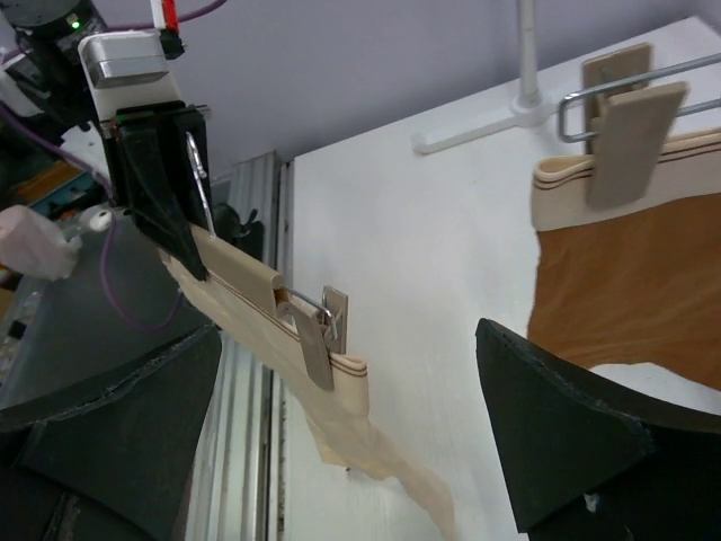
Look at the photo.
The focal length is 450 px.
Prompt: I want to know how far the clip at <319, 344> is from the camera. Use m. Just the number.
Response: 0.232

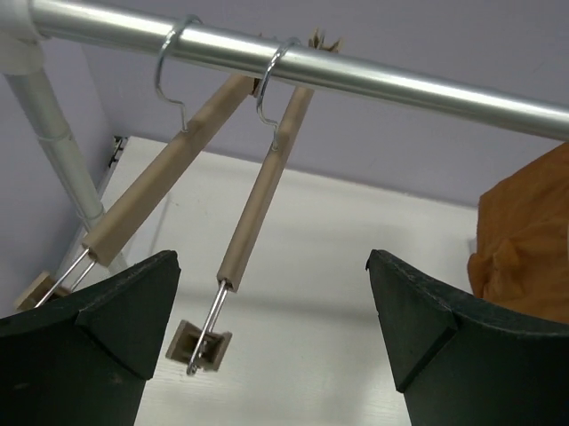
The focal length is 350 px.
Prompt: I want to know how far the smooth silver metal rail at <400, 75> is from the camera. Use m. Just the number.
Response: 0.184

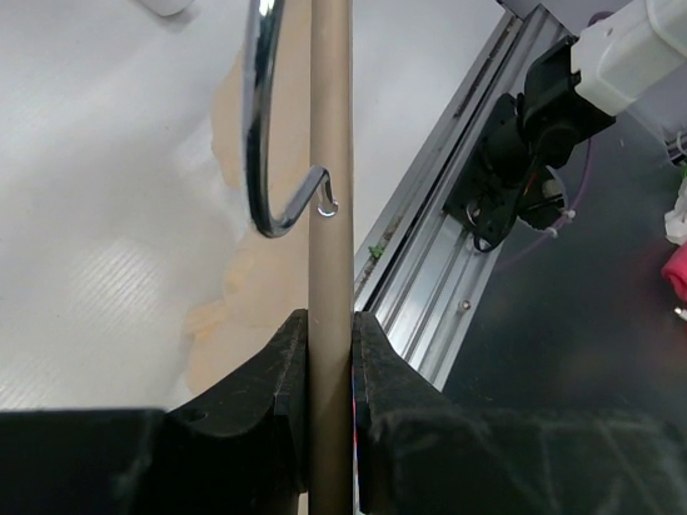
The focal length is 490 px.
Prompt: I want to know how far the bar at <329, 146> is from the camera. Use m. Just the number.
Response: 0.119

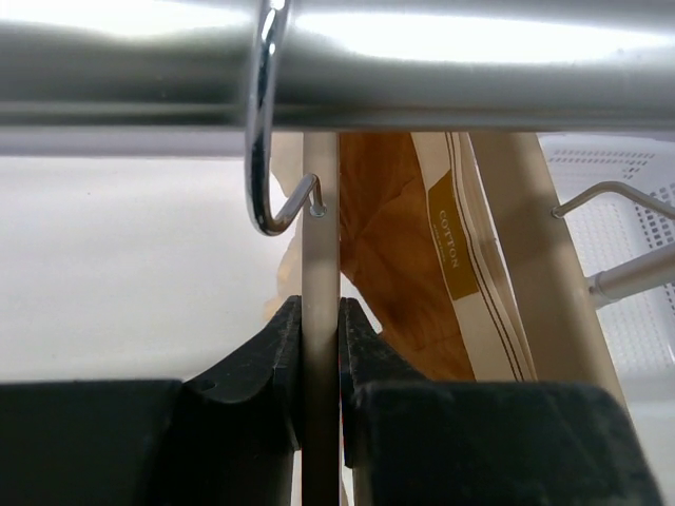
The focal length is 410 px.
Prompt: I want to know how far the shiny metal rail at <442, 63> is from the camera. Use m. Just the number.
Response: 0.069

